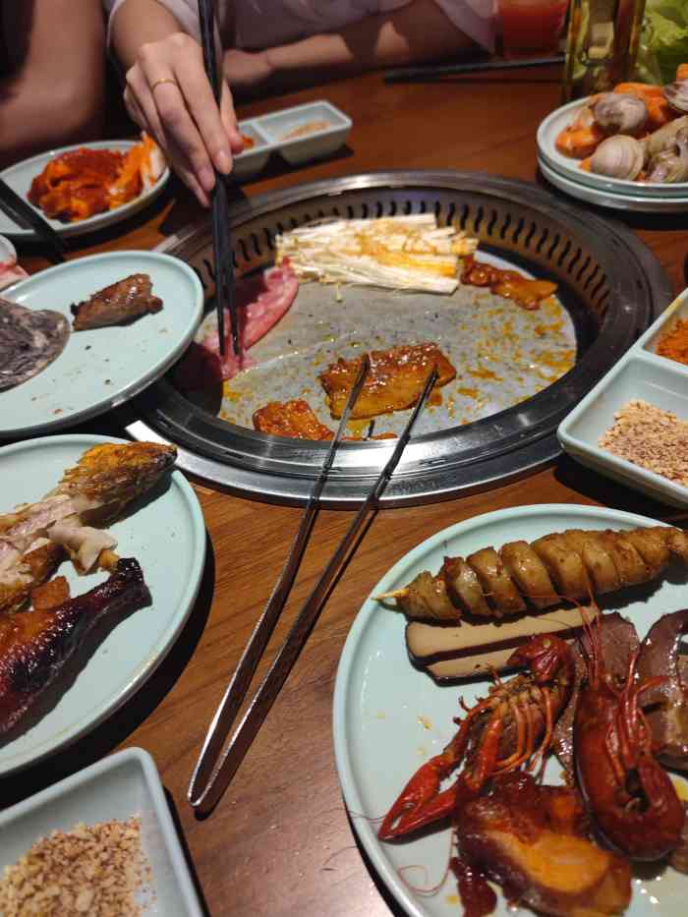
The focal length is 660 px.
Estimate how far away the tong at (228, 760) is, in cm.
32.9
